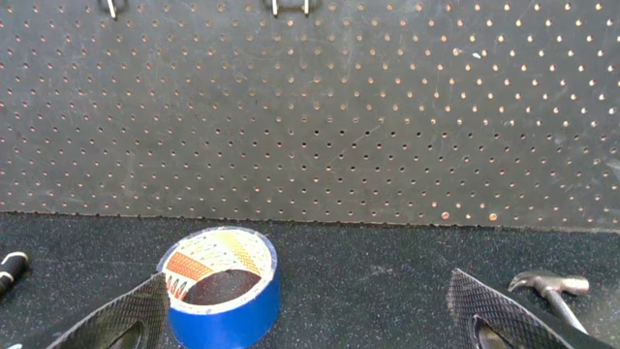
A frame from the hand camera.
Operator: how much to nudge the hand left or right for the blue tape roll @ (222, 285)
Robot: 80 millimeters left
Operator: Up or down, and how much, to bring the fingers in line with the blue tape roll @ (222, 285) in the wrist camera picture?
Robot: 147 millimeters down
